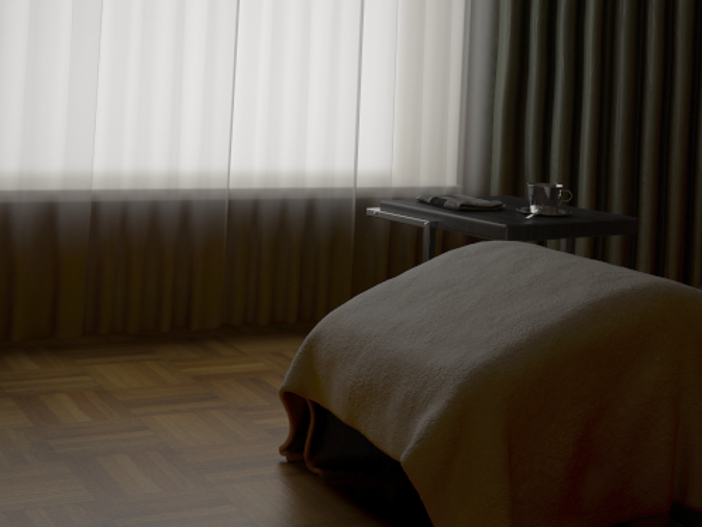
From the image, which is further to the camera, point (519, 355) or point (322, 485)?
point (322, 485)

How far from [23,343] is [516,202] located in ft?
5.13

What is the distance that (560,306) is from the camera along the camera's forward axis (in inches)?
96.3

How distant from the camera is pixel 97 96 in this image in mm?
3772

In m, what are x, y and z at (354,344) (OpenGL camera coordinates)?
(0.01, -0.16, -2.63)

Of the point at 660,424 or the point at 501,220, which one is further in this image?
the point at 501,220

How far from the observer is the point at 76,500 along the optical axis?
262 cm

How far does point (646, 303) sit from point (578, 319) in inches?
6.0

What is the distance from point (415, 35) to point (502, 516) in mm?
2281

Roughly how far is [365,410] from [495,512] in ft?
1.18

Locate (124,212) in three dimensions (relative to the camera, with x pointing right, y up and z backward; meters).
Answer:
(-0.70, 0.16, -3.87)

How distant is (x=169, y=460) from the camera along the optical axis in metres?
2.90

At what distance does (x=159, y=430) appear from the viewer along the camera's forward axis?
3.10 meters

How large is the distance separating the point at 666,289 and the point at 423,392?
0.53 meters

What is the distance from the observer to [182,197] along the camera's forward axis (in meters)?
3.95

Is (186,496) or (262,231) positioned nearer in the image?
(186,496)

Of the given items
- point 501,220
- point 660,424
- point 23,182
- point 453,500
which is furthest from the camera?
point 23,182

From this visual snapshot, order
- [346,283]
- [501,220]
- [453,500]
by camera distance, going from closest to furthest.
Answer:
1. [453,500]
2. [501,220]
3. [346,283]

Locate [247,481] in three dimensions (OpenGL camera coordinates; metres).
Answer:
(-0.23, -0.46, -2.79)

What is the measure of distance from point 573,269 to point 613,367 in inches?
10.7

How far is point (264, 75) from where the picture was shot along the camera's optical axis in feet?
13.2

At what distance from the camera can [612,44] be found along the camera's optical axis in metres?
4.21

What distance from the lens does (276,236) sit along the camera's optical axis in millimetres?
4113
